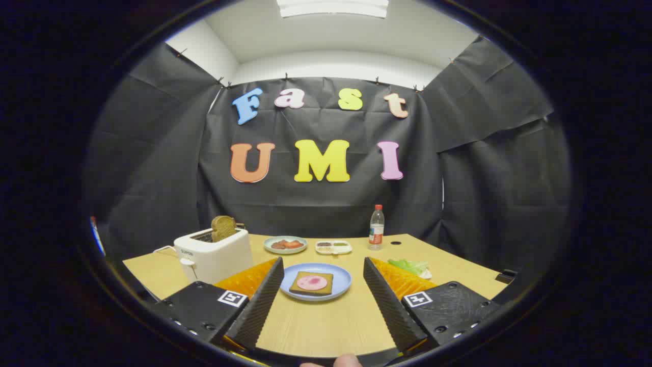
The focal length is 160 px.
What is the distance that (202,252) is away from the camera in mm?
203

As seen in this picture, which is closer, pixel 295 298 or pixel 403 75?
pixel 295 298

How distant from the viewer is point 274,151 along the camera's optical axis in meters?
1.033

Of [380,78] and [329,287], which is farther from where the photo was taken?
[380,78]

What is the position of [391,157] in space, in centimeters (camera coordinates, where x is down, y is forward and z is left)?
(-23.2, 108.9, -42.6)

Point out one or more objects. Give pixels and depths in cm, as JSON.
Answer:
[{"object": "toaster", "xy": [214, 257], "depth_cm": 22.3}, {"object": "blue plate", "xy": [342, 288], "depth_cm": 33.7}]

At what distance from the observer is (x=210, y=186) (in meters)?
0.905

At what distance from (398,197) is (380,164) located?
292 mm

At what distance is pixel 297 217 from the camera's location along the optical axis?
39.24 inches

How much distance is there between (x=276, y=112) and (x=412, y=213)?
4.273 feet

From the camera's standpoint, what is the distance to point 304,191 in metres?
1.027

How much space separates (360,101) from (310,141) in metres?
0.557

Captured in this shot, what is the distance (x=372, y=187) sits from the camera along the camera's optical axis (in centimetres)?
107.0

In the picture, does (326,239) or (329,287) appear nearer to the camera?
(329,287)

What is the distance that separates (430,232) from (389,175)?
606mm

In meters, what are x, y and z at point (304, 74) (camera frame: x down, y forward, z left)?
(-1.117, 1.088, 0.227)

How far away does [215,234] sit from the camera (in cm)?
31.6

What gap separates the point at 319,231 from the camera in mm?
1004
